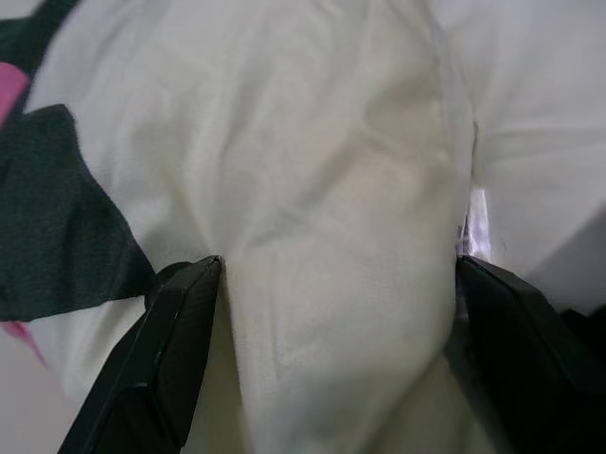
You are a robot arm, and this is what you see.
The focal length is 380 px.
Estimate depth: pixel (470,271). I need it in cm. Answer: 8.9 cm
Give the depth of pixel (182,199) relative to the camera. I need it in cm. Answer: 11.2 cm
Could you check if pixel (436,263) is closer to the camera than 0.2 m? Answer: yes
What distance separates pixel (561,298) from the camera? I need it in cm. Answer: 9.6 cm
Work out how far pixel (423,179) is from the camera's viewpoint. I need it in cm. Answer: 9.1 cm
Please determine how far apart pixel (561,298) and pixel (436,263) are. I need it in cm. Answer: 3.8 cm
